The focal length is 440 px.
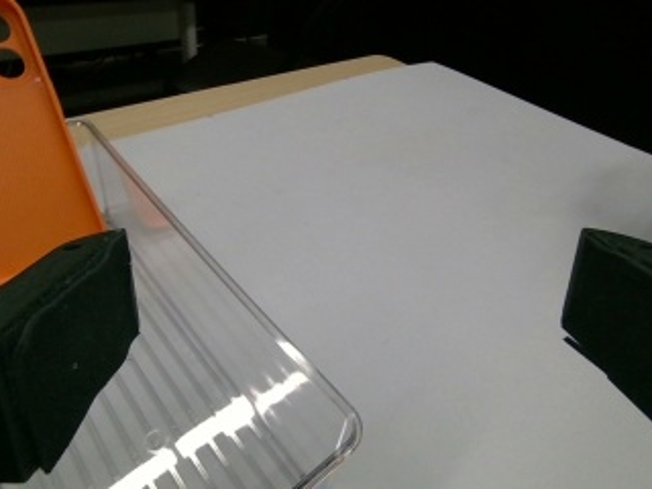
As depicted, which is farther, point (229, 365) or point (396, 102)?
point (396, 102)

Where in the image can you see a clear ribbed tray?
(227, 398)

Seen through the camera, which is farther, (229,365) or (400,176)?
(400,176)

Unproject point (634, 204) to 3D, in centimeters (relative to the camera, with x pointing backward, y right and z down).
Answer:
(-43.6, 30.5, -3.9)

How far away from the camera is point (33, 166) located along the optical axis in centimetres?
25.7

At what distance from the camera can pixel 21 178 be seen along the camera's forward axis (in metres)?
0.254

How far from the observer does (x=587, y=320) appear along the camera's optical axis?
8.5 centimetres

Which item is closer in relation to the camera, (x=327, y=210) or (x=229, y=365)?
(x=229, y=365)

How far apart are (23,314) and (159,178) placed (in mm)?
321

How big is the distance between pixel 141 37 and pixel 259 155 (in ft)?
4.929

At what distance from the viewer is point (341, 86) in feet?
1.813

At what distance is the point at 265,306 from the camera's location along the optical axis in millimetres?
277

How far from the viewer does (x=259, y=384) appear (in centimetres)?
23.7

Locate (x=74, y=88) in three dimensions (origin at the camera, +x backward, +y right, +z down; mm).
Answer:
(-1743, -1004, -623)

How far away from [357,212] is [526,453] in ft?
0.673

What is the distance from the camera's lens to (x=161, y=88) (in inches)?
72.75

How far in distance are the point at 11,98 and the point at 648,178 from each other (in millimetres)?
582

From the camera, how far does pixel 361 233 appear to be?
343mm
